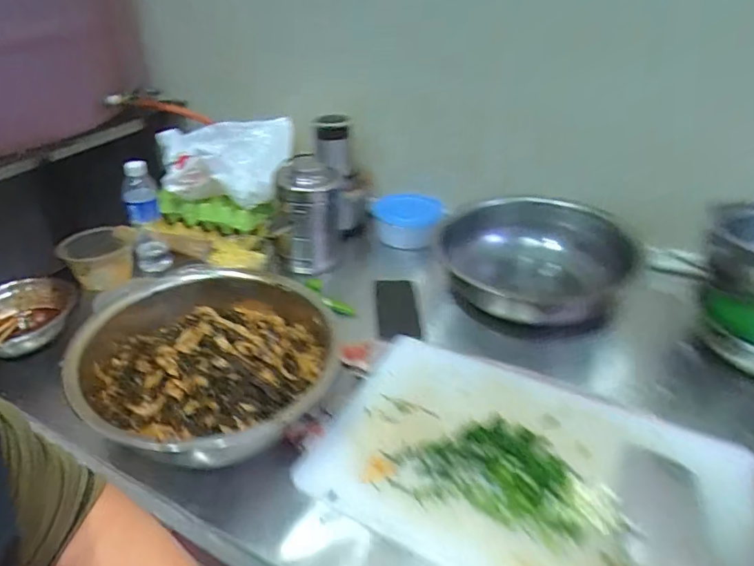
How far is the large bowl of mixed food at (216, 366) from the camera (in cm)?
73.5
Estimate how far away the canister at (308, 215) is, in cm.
101.9
